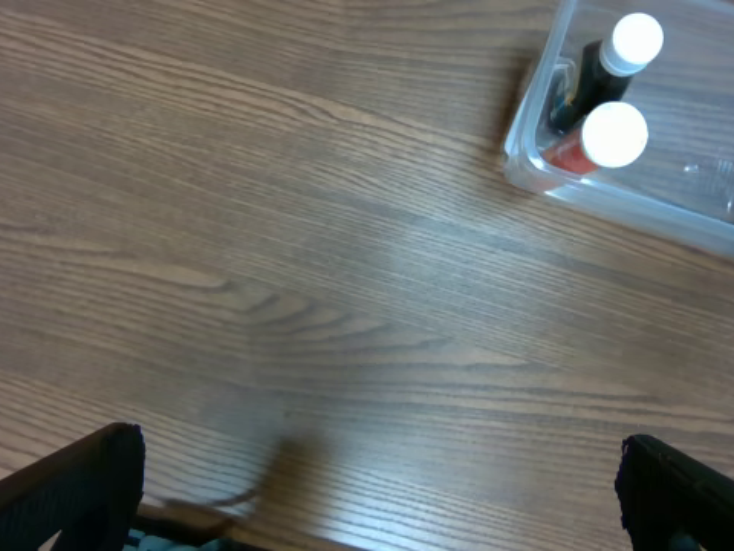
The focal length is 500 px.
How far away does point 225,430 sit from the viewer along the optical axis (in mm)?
404

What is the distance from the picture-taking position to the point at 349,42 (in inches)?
15.80

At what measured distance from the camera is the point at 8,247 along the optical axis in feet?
1.33

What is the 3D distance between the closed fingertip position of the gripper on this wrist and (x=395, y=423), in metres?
0.32

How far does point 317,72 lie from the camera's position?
0.40 metres

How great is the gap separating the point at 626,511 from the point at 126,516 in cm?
9.3

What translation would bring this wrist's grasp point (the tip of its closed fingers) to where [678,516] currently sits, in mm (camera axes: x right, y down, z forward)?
(47, 4, -19)

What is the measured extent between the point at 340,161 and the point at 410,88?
0.08 m

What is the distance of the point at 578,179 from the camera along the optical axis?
297mm

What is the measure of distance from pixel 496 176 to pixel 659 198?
135mm

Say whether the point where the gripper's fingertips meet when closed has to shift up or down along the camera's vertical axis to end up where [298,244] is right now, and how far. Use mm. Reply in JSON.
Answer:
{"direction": "up", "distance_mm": 59}

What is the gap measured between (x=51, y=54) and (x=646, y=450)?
489 mm

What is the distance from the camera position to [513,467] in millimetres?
401

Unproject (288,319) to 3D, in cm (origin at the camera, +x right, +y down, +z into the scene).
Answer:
(-6.3, 3.5, 40.3)

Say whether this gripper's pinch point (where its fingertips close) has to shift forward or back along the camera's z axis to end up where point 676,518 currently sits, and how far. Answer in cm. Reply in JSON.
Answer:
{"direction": "back", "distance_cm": 1.9}

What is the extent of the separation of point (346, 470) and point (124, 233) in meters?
0.26

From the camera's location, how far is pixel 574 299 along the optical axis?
0.40 metres

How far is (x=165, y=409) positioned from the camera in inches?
15.93

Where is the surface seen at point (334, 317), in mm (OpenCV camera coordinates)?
(-26, 34, 402)

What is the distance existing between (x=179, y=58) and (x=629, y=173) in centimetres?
37.6

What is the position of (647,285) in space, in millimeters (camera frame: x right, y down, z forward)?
(229, 8, 398)

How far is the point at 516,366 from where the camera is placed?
40.0cm
